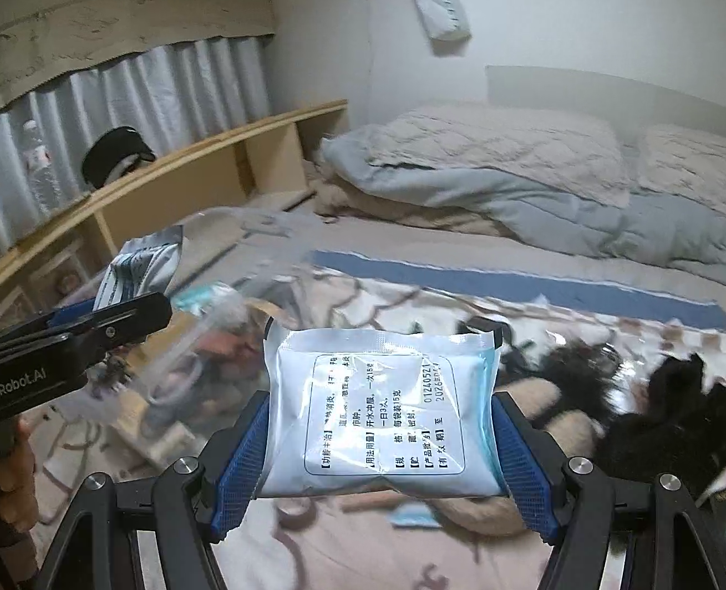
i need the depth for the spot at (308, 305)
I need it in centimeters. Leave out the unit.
50.6
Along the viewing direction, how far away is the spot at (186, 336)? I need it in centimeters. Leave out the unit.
27.1
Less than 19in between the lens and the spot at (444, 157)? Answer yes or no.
no
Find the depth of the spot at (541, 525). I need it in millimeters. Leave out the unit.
57
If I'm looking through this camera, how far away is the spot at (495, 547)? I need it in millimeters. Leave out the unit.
231
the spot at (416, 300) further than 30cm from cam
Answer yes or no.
yes
